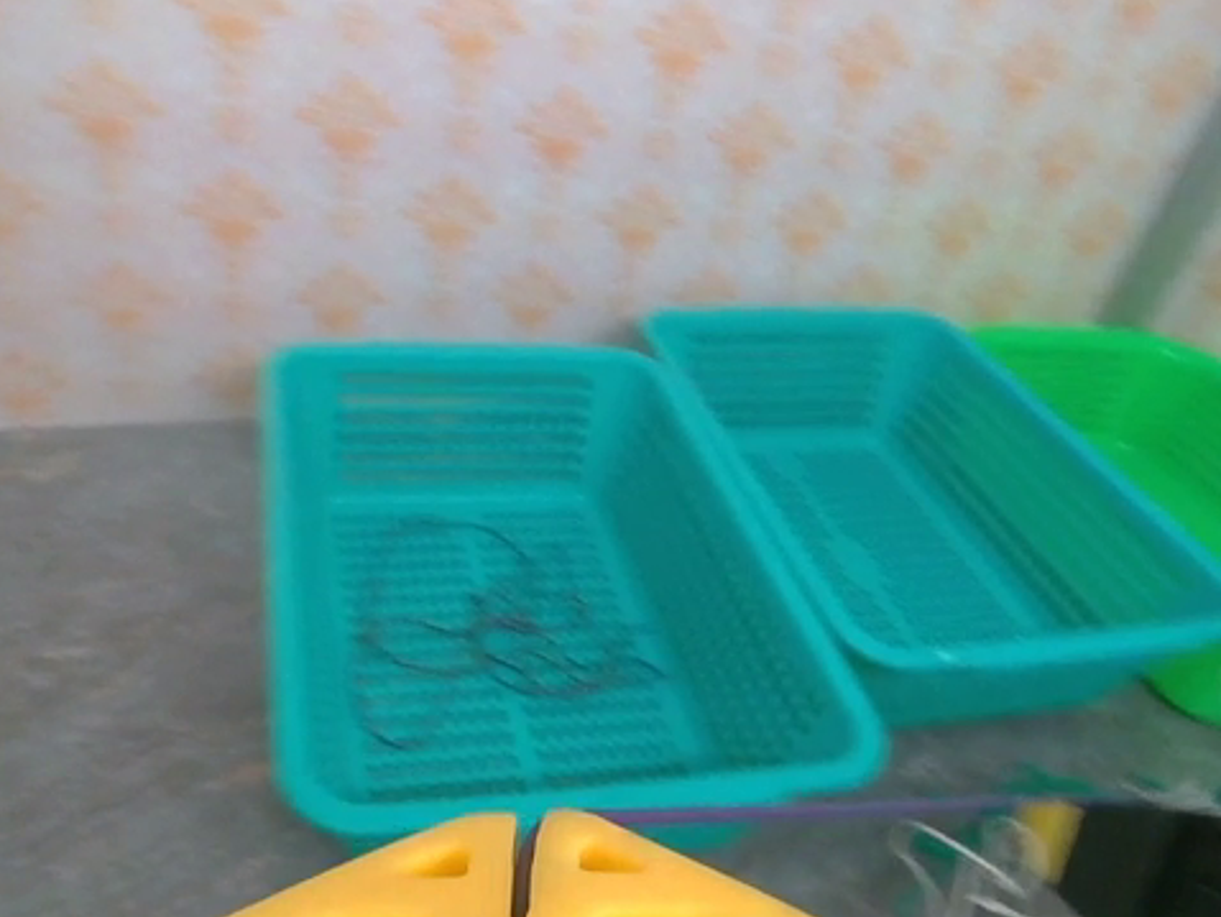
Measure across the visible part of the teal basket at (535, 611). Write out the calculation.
Real size ≈ 25.8 cm
Edges: (272, 600), (790, 577)
Size in the image = √((790 - 272)² + (600 - 577)²) = 519 px
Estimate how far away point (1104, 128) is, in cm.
78.9
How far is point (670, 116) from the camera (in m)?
0.68
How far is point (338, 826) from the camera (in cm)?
36.8
